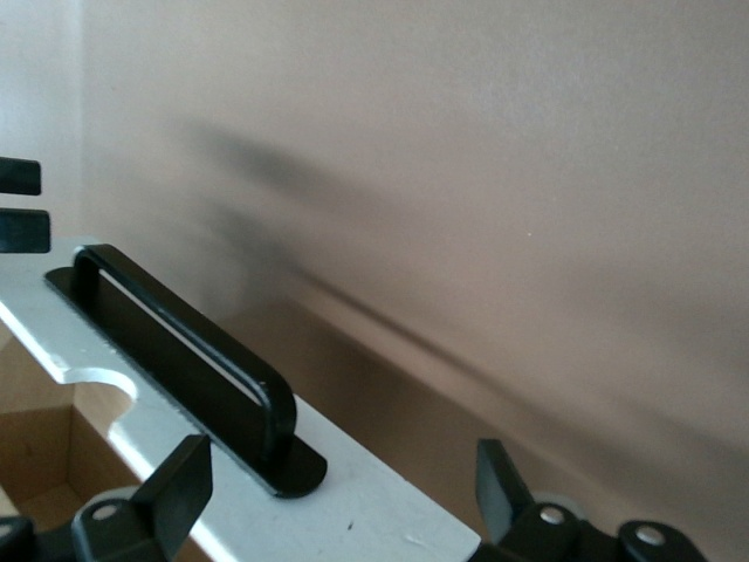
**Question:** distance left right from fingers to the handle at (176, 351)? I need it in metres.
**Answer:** left 0.088 m

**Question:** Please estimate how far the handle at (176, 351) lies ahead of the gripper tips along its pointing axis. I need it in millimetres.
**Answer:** roughly 62 mm

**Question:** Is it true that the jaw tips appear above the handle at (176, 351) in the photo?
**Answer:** no

